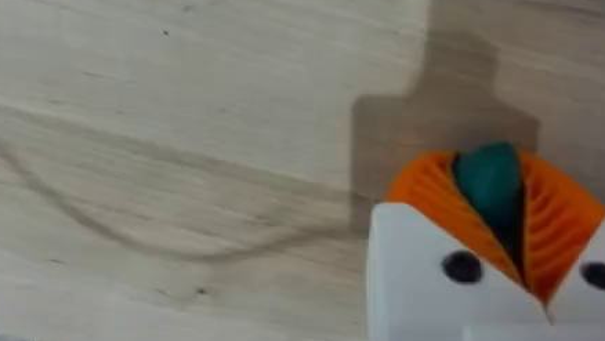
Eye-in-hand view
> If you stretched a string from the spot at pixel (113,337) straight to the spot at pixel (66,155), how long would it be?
approx. 10.8cm
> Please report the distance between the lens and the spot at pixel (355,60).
approx. 17.8cm
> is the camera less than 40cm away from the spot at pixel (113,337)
yes
